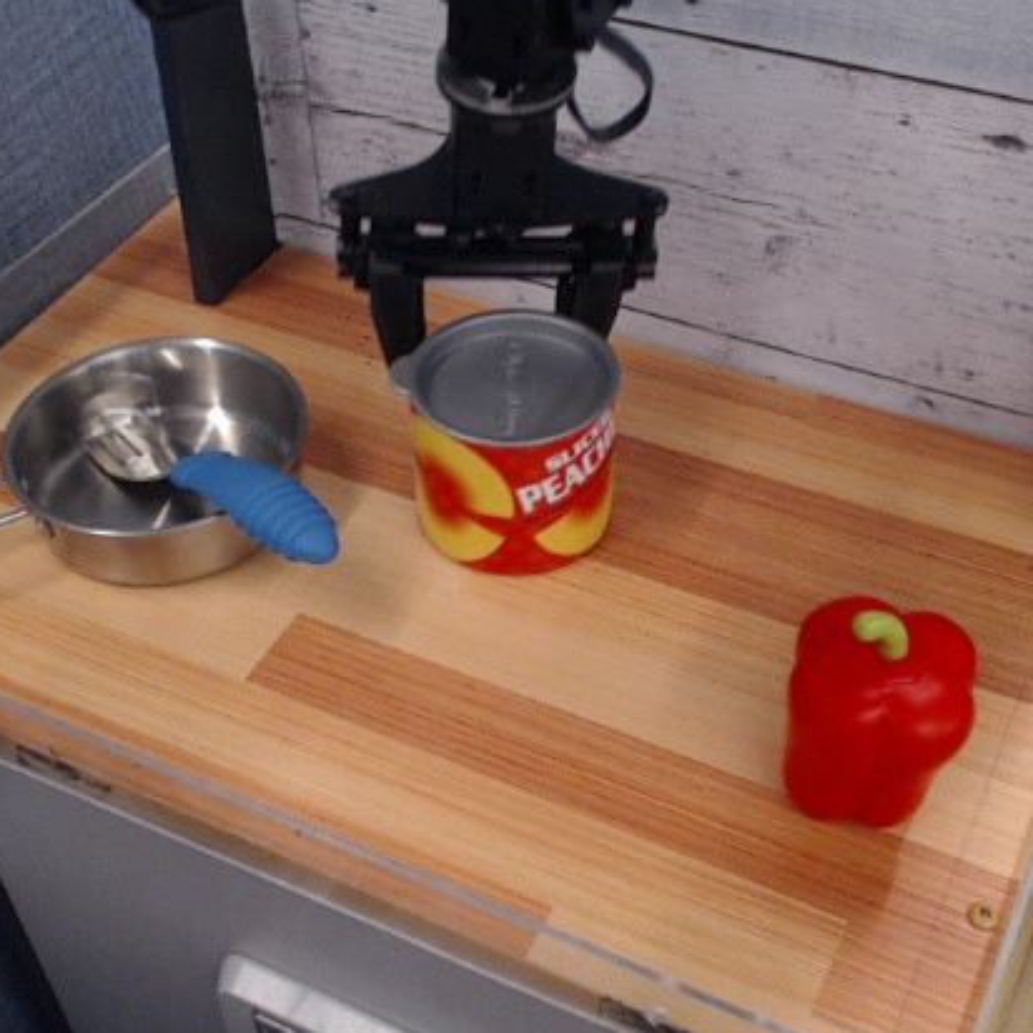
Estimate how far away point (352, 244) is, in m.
0.474
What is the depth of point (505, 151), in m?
0.438
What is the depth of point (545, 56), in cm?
41.3
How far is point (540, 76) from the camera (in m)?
0.415
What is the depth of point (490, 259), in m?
0.479
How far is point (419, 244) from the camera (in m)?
0.477
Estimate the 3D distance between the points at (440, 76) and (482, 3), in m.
0.028
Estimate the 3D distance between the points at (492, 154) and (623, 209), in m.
0.047
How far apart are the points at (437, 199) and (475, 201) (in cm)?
1.6
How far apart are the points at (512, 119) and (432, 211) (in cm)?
4.9
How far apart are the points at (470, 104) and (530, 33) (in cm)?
2.6
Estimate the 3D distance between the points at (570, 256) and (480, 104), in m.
0.073
